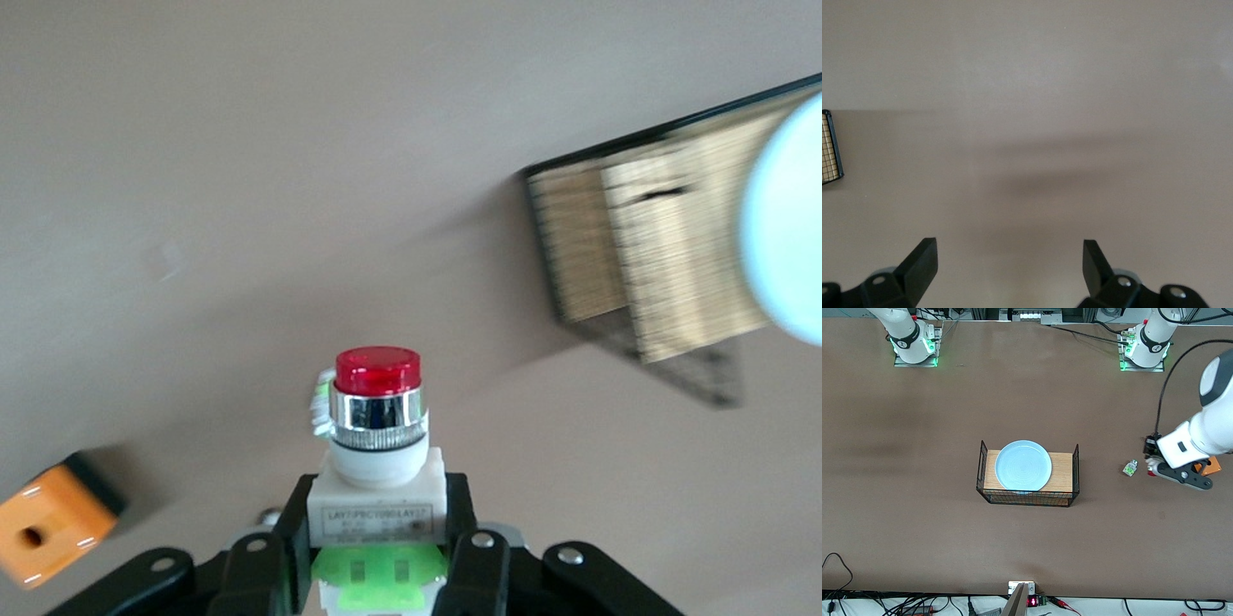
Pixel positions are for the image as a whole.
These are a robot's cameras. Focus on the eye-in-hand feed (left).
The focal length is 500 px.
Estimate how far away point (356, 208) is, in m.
0.467
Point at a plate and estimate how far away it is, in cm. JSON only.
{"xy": [787, 230], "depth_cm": 33.9}
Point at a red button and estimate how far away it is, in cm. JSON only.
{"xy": [378, 442], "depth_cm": 13.3}
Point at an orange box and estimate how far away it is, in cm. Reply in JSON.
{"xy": [49, 520], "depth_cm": 42.9}
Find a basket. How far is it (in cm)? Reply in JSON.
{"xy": [643, 257], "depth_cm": 33.9}
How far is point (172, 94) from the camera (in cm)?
43.3
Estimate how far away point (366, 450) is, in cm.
13.3
